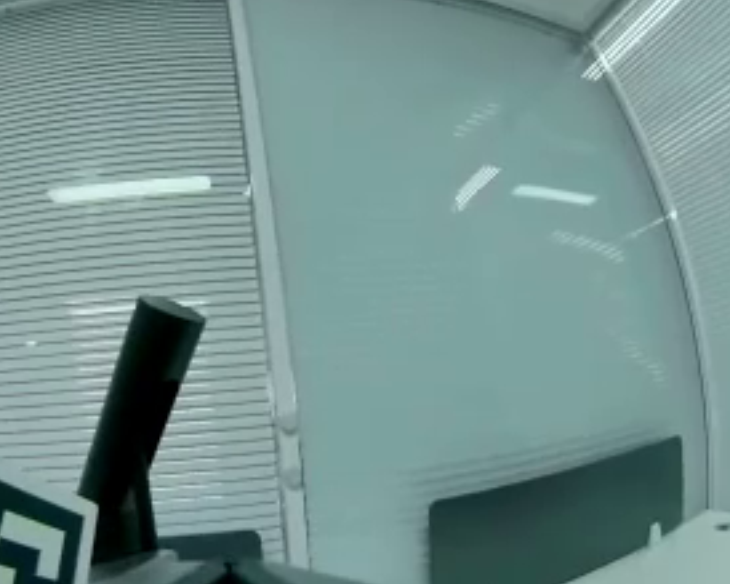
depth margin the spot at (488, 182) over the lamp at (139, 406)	776 mm
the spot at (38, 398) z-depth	518 mm
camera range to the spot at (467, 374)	798 mm
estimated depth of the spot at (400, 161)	907 mm
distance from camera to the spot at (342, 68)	953 mm
